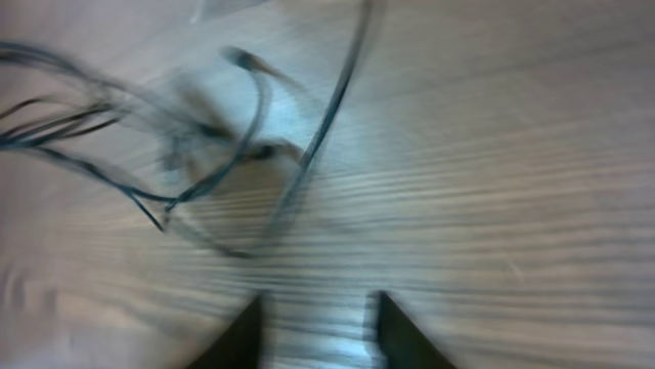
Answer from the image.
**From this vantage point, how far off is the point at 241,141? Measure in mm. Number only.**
289

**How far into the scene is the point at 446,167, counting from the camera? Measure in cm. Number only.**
20.3

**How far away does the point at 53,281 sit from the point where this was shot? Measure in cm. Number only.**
49.5

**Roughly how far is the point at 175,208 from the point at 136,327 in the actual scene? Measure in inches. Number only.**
6.5

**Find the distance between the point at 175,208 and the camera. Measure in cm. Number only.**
33.8

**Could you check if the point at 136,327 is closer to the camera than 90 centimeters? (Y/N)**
Y

